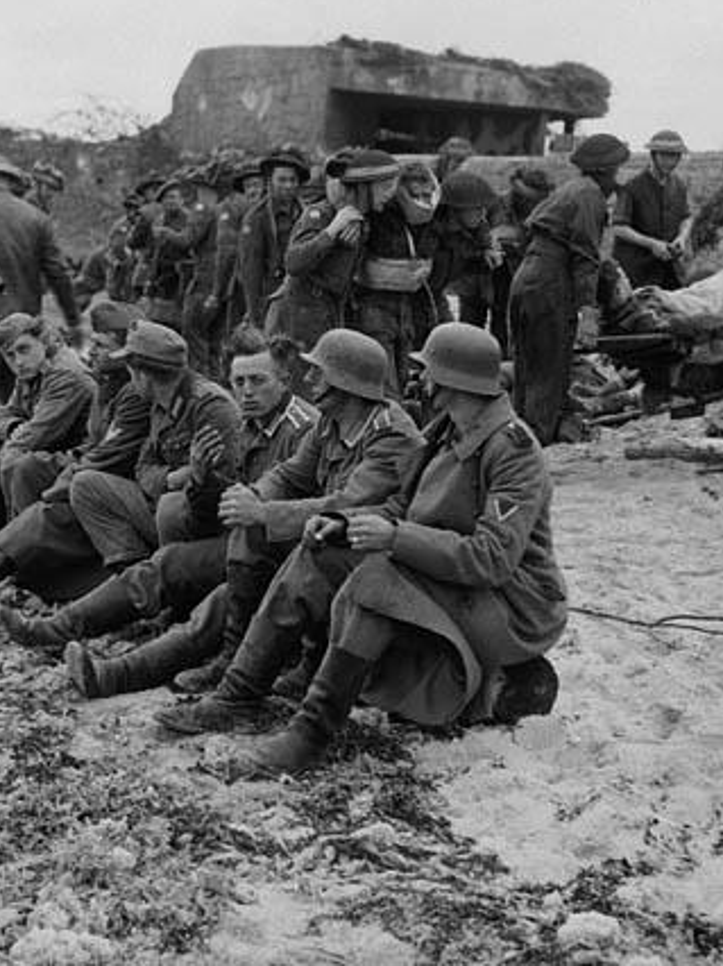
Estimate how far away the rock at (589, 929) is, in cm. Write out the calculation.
Opposite edges: (556, 930), (622, 929)
Actual size ≈ 15.1 cm
Apparent size = sqrt((622 - 556)^2 + (930 - 929)^2) = 66 px
Focal length ≈ 1490 px
Depth = focal length * actual size / apparent size = 1490 * 15.1 / 66 = 340.9 cm
